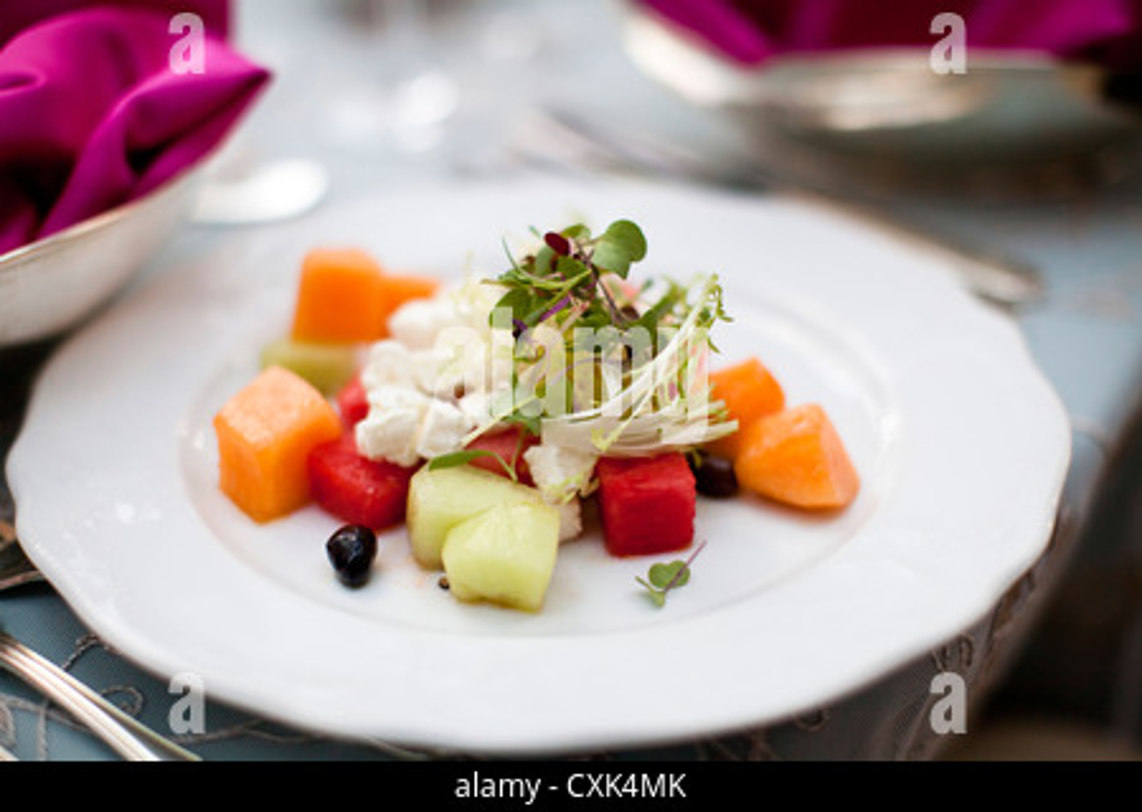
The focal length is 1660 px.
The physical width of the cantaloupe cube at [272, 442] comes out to 0.024 m.
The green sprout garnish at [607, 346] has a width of 0.066 m.
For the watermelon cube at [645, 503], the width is 0.023 m.
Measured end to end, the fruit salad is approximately 0.148 m.
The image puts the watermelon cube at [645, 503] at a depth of 0.385 m.
